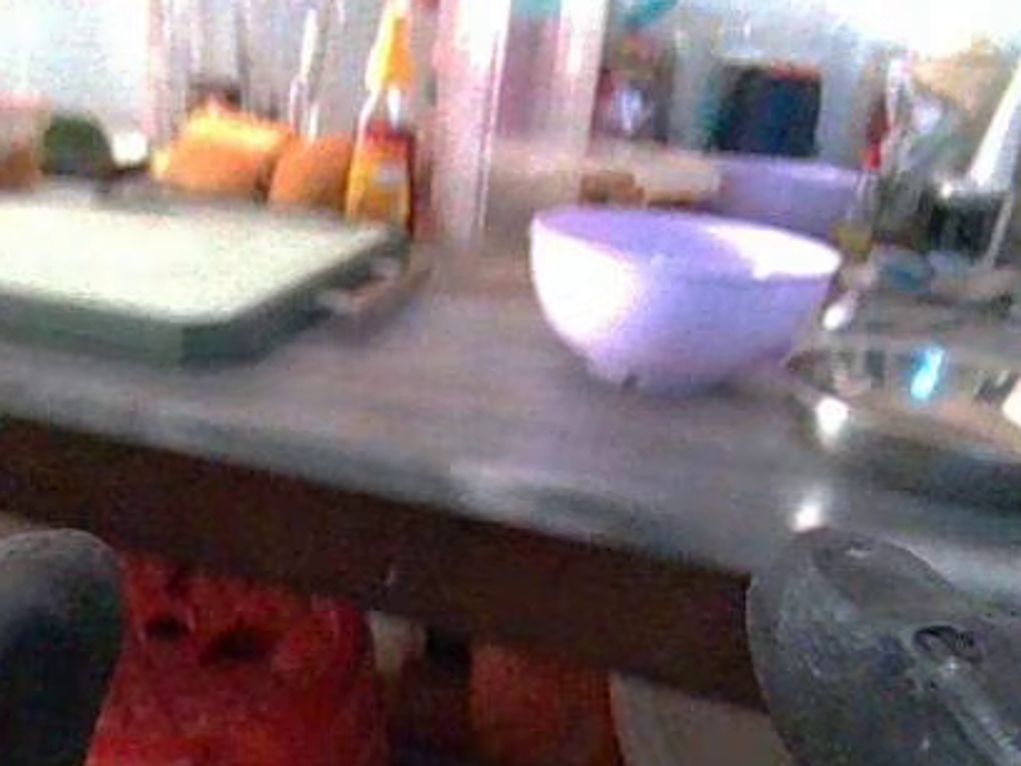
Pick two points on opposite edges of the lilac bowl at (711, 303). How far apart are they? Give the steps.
Physical size ≈ 12.3 cm
Edges: (538, 295), (818, 309)
Size in the image = √((818 − 538)² + (309 − 295)²) = 280 px
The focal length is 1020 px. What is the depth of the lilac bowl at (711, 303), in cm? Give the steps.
Distance from the camera = focal length × physical size / size in the image = 1020 × 12.3 / 280 = 44.8 cm
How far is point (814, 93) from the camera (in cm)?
78.8
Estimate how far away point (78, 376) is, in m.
0.423
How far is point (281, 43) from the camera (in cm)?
76.7
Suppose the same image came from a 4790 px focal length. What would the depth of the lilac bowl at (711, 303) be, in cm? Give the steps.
Distance from the camera = focal length × physical size / size in the image = 4790 × 12.3 / 280 = 210.4 cm
